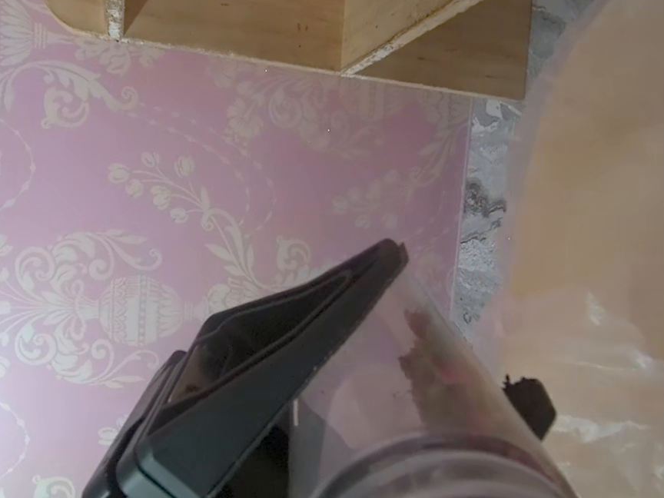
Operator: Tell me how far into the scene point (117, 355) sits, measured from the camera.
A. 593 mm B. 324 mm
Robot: A
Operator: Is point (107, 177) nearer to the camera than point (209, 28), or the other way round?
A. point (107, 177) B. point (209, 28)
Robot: B
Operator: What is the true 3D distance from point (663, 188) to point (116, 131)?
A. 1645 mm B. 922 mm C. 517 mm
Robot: C
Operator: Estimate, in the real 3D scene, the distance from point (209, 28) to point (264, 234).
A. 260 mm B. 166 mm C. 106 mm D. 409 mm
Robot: A
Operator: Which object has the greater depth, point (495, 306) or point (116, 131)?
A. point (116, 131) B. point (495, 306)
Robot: A
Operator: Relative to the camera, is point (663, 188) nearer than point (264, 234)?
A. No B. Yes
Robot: B
